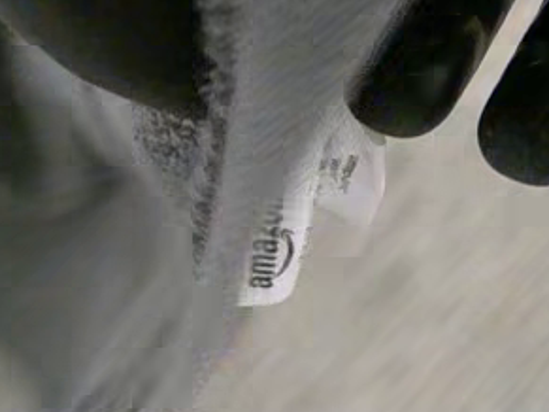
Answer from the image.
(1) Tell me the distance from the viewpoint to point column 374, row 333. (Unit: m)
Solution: 0.536 metres
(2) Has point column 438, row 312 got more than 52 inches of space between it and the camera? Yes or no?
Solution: no
